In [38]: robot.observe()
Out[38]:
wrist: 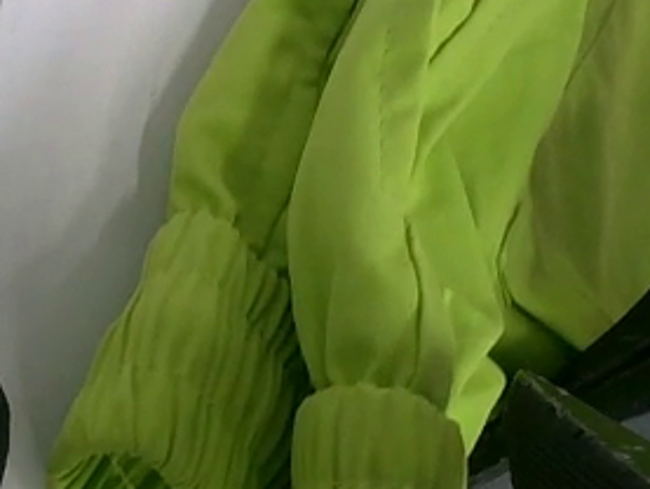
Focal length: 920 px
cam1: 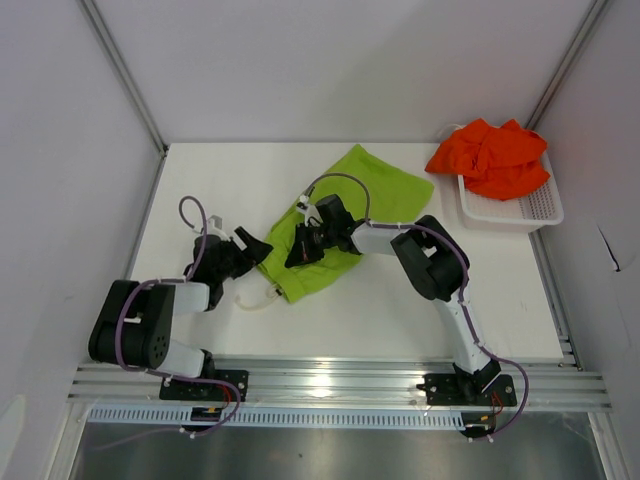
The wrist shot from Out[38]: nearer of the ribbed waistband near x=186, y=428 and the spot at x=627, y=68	The ribbed waistband near x=186, y=428.
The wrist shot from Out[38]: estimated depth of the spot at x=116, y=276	16 centimetres.
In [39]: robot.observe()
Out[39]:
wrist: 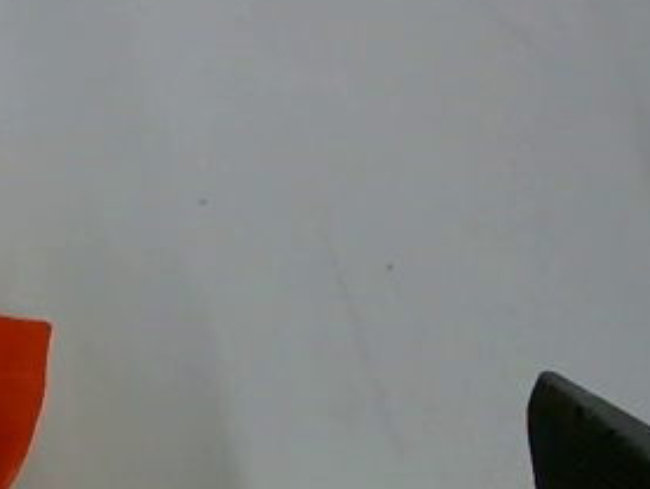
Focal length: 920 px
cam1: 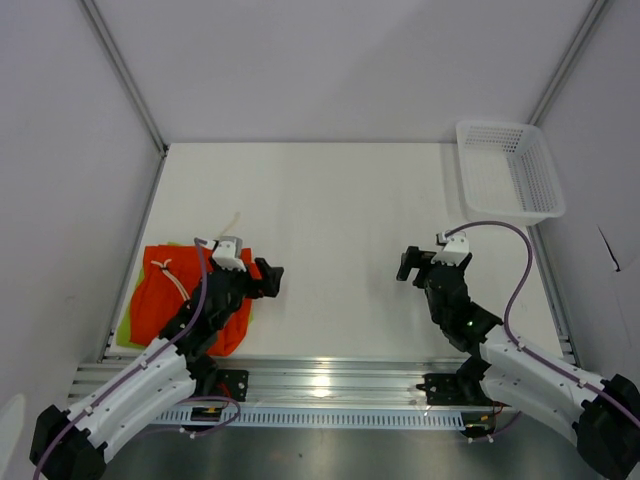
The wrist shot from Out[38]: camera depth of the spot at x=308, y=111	17 centimetres.
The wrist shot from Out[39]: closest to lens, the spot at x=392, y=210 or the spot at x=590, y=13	The spot at x=392, y=210.
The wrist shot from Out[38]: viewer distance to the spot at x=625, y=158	26 centimetres.
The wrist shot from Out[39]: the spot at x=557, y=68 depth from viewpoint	39 centimetres.
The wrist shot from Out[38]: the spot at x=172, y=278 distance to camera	15 centimetres.
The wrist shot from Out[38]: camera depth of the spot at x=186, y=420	15 centimetres.
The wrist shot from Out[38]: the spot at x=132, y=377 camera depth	15 centimetres.
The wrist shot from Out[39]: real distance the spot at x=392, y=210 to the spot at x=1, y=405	16 centimetres.
